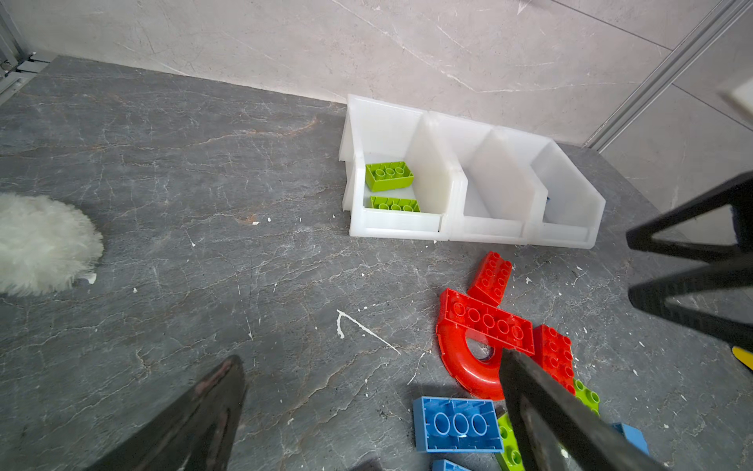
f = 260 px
1. Is the blue lego located at 456,424 right of the gripper or left of it?
(A) left
(B) right
(B)
2. With a tolerance of 0.014 metres, is the gripper pointed at the lime green brick located at 390,175?
(A) Yes
(B) No
(B)
3. For the blue lego located at 456,424, give the up-or-down offset from the gripper's boresight in the wrist image.
(A) 0.14 metres up
(B) 0.14 metres down
(B)
